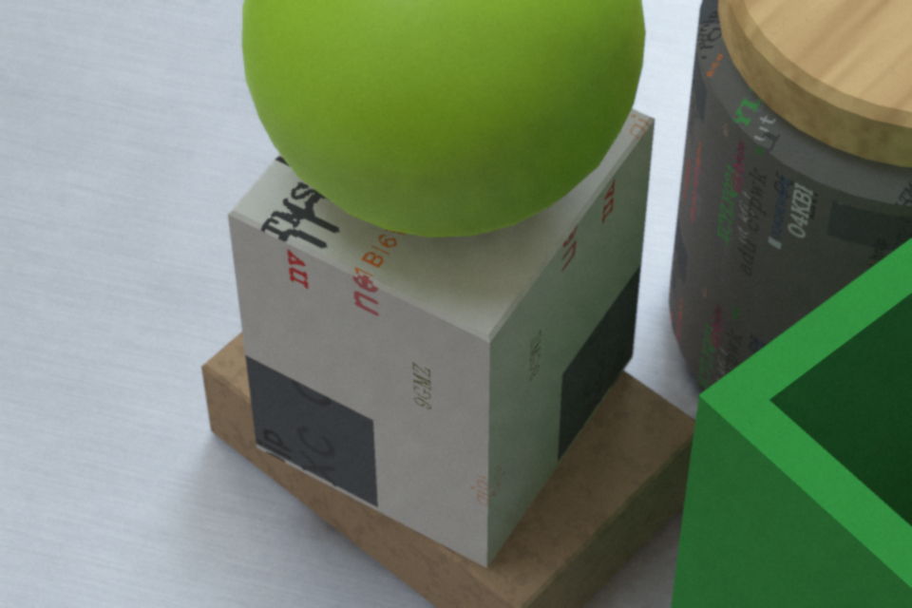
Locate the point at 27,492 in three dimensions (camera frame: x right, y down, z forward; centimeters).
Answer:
(-9.3, 4.1, 53.6)

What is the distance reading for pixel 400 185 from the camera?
409mm

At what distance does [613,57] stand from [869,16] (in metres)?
0.075

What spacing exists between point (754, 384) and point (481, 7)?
0.250 ft

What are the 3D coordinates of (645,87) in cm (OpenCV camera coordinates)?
(4.6, -5.3, 60.5)

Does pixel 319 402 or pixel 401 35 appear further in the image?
pixel 319 402

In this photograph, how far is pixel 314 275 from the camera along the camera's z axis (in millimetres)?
447

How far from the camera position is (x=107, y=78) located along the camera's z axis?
1.993ft

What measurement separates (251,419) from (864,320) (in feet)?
0.518

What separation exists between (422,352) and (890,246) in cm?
9.5

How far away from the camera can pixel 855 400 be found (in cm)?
43.3

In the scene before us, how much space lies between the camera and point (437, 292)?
0.437 meters

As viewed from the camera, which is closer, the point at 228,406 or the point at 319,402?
the point at 319,402

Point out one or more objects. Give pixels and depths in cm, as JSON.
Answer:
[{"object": "box", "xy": [439, 343], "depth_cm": 44.1}]

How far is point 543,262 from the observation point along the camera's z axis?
441mm

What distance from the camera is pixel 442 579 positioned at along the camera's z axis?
1.661 ft

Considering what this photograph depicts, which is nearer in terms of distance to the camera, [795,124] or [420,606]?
[795,124]

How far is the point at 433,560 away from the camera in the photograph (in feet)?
1.651
